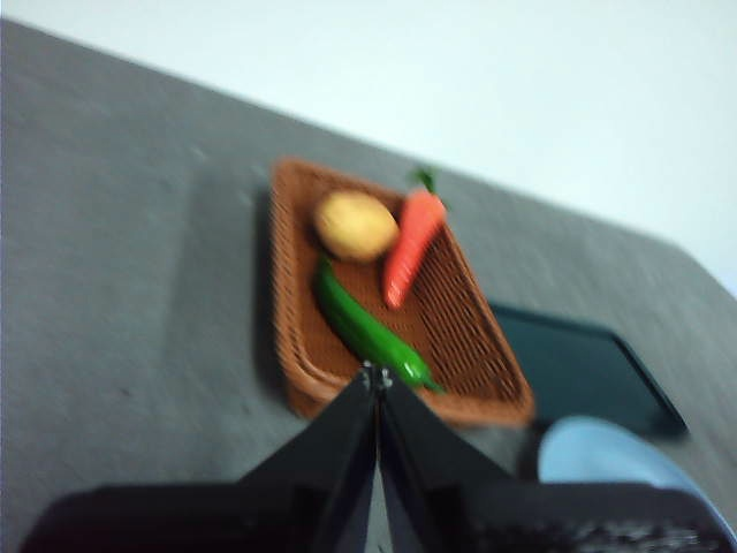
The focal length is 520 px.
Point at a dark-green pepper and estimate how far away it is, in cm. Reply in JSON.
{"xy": [366, 327], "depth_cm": 40.8}
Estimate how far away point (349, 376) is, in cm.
40.6
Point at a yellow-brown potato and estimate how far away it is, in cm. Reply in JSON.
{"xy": [356, 225], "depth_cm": 48.2}
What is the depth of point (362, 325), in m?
0.410
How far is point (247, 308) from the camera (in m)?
0.424
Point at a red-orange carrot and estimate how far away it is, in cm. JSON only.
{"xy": [410, 244], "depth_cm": 51.4}
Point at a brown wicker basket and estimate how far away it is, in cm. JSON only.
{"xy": [475, 364], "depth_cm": 43.1}
